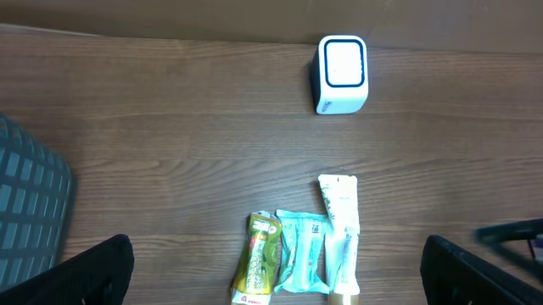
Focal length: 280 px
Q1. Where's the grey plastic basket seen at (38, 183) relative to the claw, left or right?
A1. left

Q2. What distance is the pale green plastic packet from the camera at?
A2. 444 millimetres

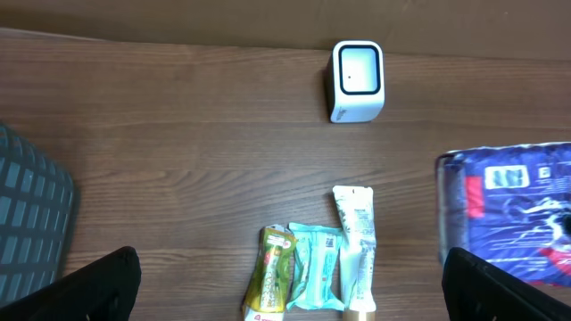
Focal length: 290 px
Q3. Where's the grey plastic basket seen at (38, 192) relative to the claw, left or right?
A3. left

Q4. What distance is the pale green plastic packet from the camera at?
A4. 446 millimetres

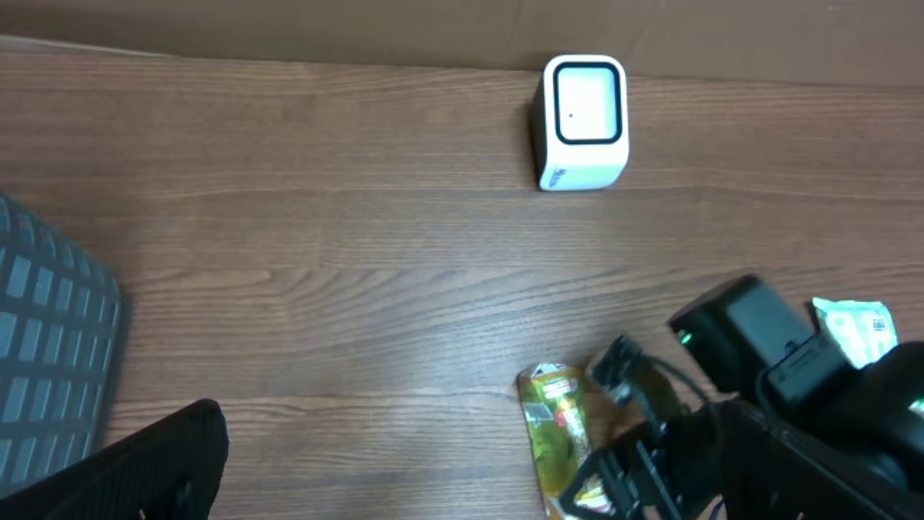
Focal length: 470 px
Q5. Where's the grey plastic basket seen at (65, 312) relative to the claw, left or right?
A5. left

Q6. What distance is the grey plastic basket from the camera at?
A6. 332 millimetres

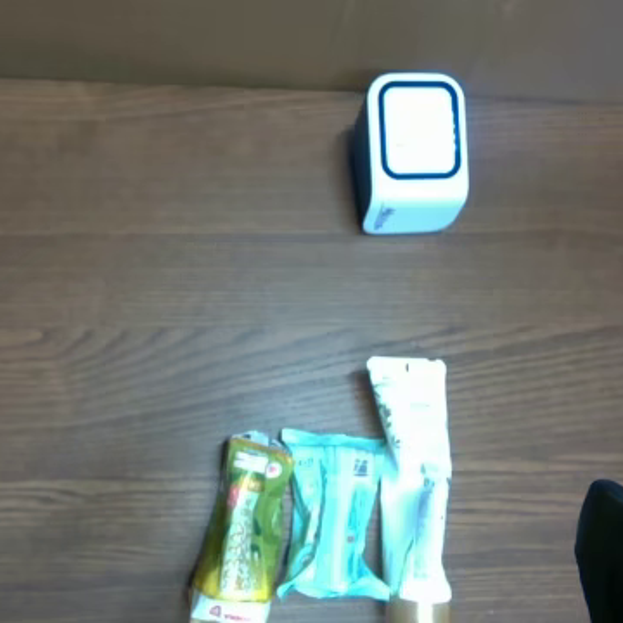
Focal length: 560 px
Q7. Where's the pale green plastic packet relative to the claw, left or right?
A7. right

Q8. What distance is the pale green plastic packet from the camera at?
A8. 445 millimetres

